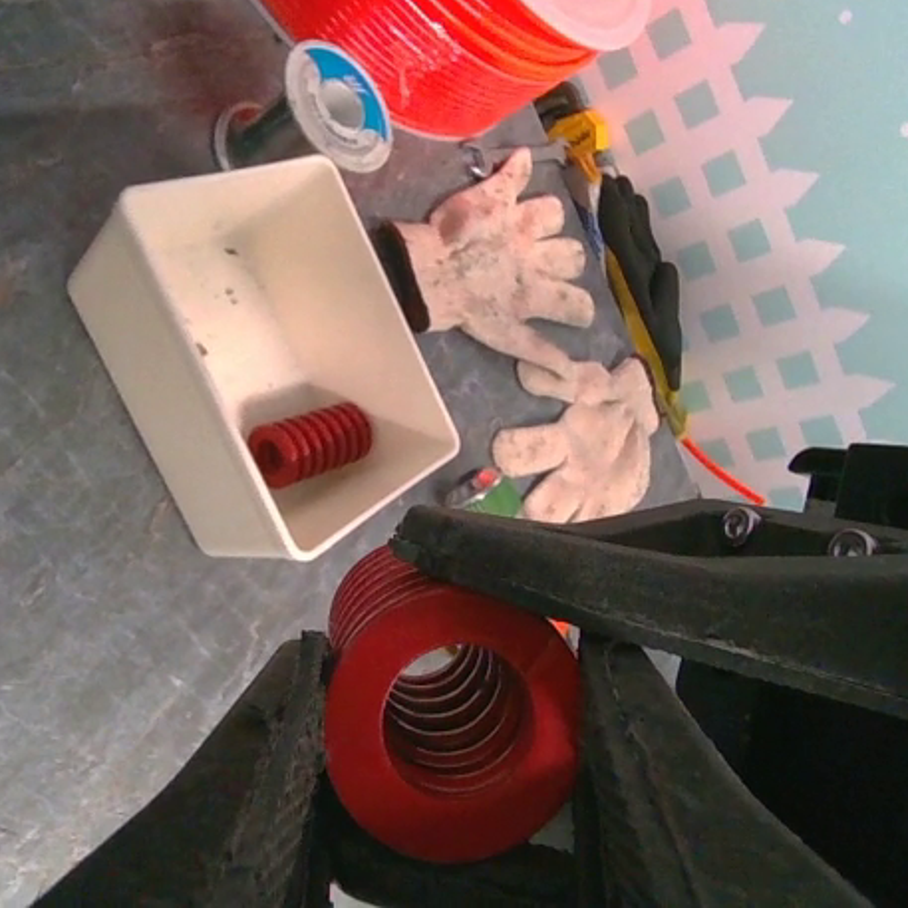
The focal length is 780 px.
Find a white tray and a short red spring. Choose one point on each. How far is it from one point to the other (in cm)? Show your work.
White tray: at (177, 253), depth ≈ 35.0 cm
Short red spring: at (310, 446), depth ≈ 35.1 cm
Gap in the image plane ≈ 10.6 cm
Depth gap = 35.1 − 35.0 = 0.1 cm
Distance = √(gap in the image plane² + depth gap²) = √(10.6² + 0.1²) = 10.6 cm
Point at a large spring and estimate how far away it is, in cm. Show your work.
Location: (356, 718)
Edges: (444, 863), (458, 587)
Span in the image = √((458 − 444)² + (863 − 587)²) = 276 px
Real span ≈ 3.0 cm
Depth = focal length × real span / span in the image = 780 × 3.0 / 276 = 8.5 cm
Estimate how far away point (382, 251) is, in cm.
45.6
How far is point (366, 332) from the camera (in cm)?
35.6
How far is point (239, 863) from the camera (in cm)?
6.3
